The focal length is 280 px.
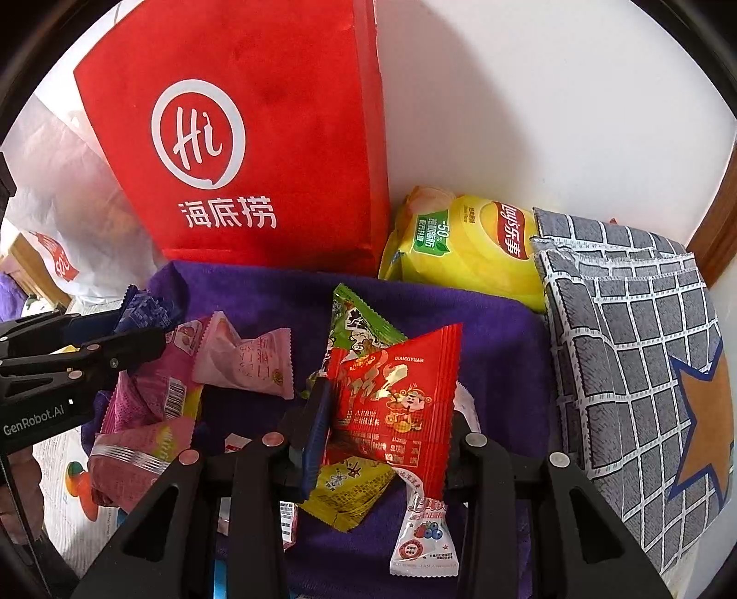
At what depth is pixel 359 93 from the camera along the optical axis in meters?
0.10

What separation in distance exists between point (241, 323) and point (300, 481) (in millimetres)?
186

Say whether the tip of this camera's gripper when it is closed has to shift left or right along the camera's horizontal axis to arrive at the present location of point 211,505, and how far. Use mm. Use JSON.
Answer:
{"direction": "left", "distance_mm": 49}

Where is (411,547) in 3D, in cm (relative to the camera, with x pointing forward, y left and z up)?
(11.8, -2.1, -13.0)

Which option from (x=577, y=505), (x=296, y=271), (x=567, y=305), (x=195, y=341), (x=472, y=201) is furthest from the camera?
(x=472, y=201)

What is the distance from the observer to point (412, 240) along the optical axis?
0.696 ft

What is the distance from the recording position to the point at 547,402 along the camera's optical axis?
14.7cm

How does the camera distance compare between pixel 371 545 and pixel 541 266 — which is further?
pixel 541 266

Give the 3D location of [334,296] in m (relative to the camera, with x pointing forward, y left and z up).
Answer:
(0.190, 0.026, 0.012)

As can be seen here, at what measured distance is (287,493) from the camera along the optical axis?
2.55 inches

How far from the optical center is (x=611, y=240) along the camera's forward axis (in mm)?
190

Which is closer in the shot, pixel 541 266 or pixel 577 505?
pixel 577 505

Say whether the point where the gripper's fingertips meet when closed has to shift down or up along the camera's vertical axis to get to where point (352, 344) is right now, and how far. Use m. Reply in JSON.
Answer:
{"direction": "up", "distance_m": 0.020}

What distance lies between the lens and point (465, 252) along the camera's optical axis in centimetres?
20.9

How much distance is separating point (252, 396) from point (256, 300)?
0.08 metres

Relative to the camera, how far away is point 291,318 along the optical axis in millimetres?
221

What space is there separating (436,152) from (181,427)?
0.29 m

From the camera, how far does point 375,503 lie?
14.2 cm

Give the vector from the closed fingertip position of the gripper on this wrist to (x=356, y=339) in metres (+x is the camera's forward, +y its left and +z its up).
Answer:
(0.030, 0.011, 0.022)

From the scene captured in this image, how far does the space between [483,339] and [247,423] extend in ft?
0.58

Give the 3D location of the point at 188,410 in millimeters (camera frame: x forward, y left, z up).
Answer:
(147, 120, -62)

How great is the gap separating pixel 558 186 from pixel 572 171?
0.03 metres

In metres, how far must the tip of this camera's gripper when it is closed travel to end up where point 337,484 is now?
0.05

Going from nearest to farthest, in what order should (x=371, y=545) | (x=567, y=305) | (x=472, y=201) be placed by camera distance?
(x=371, y=545), (x=567, y=305), (x=472, y=201)

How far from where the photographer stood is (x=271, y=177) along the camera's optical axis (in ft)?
0.49
